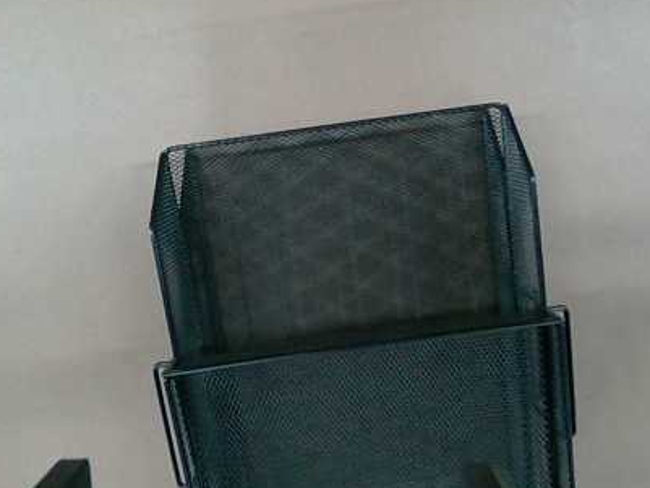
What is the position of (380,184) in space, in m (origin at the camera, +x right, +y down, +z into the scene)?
(0.045, -0.049, 0.512)

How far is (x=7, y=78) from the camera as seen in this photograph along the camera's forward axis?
502 millimetres

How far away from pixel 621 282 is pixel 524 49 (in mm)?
211

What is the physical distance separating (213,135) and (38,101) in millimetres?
144

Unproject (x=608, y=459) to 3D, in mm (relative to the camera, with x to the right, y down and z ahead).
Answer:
(253, 192, 554)

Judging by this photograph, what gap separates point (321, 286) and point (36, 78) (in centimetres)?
28.6

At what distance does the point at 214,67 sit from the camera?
50.0cm

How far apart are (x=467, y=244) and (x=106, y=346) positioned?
320mm

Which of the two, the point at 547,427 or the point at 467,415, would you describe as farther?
the point at 467,415

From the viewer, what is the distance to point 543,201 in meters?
0.517

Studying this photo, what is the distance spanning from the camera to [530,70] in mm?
499

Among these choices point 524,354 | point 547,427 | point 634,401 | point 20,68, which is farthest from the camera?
point 634,401

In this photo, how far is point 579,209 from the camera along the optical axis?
1.697 ft

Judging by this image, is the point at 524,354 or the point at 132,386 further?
the point at 132,386

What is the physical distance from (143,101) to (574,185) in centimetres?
35.7

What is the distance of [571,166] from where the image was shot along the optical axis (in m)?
0.511

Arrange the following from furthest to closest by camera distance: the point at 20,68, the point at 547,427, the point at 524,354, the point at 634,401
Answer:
1. the point at 634,401
2. the point at 20,68
3. the point at 524,354
4. the point at 547,427

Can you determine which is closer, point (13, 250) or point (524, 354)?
point (524, 354)

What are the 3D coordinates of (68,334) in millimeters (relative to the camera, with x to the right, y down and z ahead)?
(-221, 78, 538)

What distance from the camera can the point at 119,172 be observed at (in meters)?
0.515

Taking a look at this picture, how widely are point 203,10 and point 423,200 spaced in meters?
0.231

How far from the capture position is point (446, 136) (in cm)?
50.5

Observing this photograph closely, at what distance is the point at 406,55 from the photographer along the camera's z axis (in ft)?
1.634
